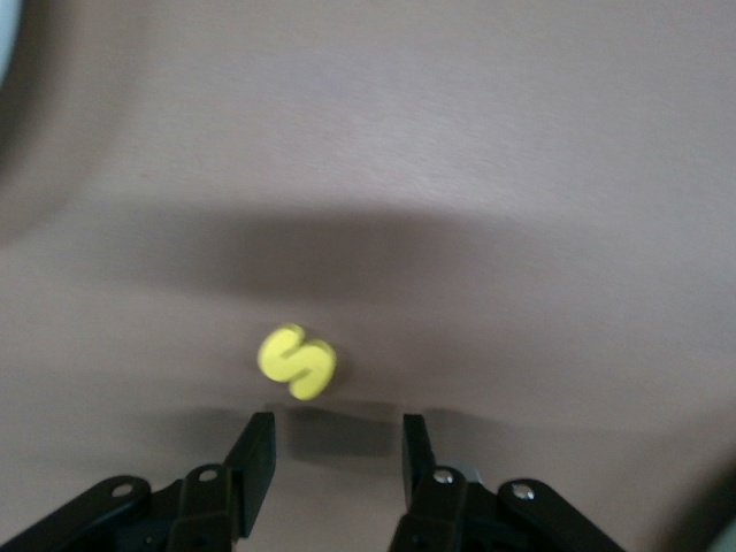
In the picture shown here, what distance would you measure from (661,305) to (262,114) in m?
0.15

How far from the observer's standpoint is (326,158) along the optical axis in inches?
5.82

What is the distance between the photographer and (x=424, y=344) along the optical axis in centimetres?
15.7

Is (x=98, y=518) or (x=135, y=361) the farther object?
(x=135, y=361)

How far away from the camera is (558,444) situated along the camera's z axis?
161mm

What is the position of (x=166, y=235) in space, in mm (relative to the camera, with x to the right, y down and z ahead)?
(-71, -15, 153)

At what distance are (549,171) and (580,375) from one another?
2.84 inches

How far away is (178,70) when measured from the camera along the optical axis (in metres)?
0.14

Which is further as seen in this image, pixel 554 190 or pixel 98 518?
pixel 554 190

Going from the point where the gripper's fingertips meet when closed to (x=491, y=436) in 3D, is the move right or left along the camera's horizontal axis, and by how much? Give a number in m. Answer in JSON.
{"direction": "right", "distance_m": 0.055}

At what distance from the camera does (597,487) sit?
16.3 cm

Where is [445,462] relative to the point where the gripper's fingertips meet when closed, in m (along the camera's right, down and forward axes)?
(0.038, 0.009, 0.000)

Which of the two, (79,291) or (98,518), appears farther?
(79,291)

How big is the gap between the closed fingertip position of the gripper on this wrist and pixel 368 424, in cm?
1.2

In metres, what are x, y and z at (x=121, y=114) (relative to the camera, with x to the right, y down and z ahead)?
(-0.083, -0.055, 0.147)

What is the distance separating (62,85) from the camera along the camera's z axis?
14.6 centimetres

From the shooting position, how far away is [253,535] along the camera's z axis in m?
0.17

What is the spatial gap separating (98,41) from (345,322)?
123mm

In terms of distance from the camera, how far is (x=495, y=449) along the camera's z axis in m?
0.16

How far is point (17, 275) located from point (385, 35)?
0.15 m

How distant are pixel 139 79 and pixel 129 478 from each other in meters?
0.12

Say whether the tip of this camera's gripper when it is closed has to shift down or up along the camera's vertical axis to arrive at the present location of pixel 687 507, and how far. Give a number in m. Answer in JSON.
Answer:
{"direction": "down", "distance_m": 0.025}

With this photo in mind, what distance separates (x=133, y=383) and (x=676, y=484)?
7.97 inches

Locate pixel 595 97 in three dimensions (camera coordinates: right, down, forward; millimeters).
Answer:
(72, -58, 142)

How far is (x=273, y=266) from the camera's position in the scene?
154mm
